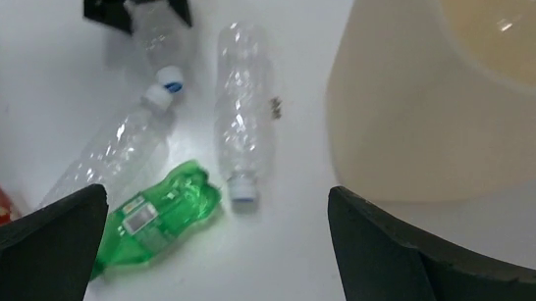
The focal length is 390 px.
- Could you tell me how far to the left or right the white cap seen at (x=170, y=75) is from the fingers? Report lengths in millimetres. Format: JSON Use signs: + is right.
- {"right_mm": -70}
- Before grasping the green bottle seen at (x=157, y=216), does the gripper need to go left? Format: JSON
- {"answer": true}
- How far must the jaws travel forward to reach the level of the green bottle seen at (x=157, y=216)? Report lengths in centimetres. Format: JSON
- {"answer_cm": 10.6}
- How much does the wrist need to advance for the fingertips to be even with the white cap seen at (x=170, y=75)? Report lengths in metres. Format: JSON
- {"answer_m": 0.286}
